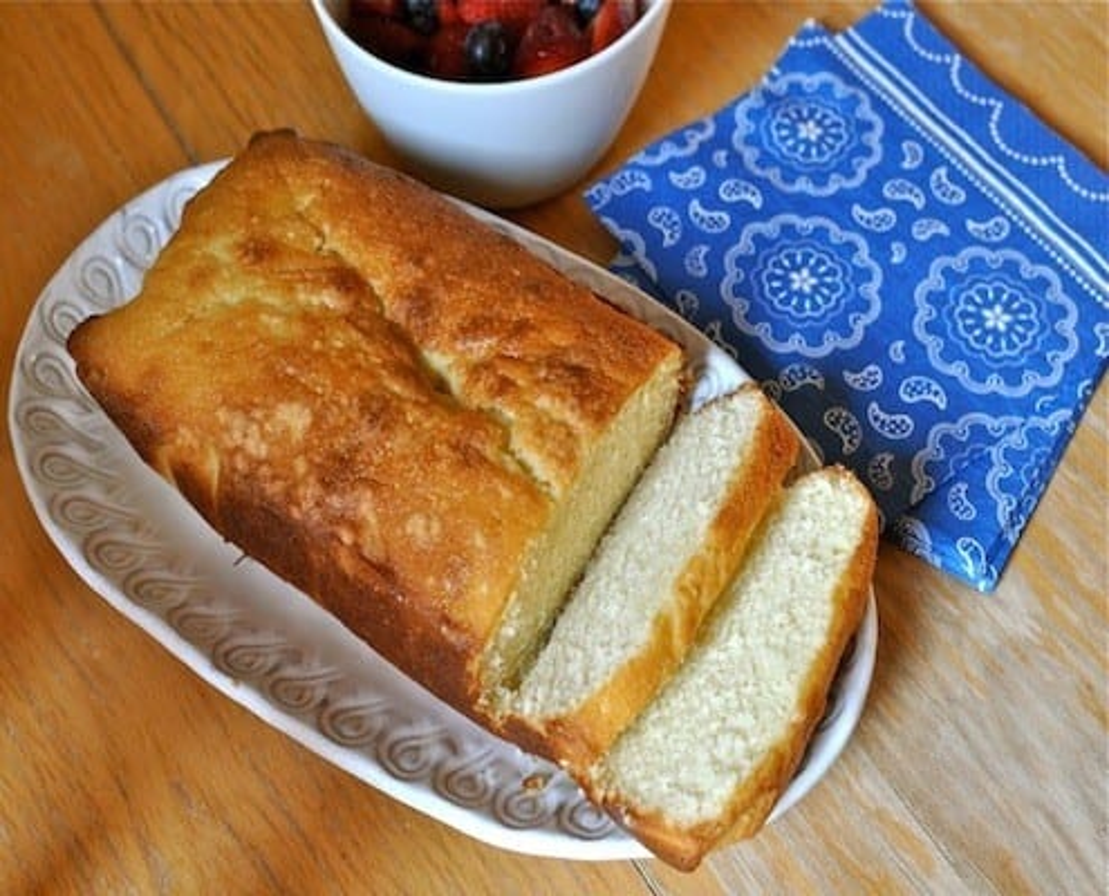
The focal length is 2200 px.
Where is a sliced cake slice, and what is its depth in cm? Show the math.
Pixel: (749, 679)
Edges: (650, 845), (861, 487)
Size in pixels = sqrt((861 - 650)^2 + (845 - 487)^2) = 416 px
Physical size: about 11.9 cm
Depth = focal length * physical size / size in pixels = 2200 * 11.9 / 416 = 62.9 cm
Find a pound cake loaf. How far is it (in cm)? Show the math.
Pixel: (384, 406)
Edges: (169, 245), (585, 554)
Size in pixels = sqrt((585 - 169)^2 + (554 - 245)^2) = 518 px
Physical size: about 15.5 cm
Depth = focal length * physical size / size in pixels = 2200 * 15.5 / 518 = 65.8 cm
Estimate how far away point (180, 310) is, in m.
0.672
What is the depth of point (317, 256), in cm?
67.9
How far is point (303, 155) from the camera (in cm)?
70.0
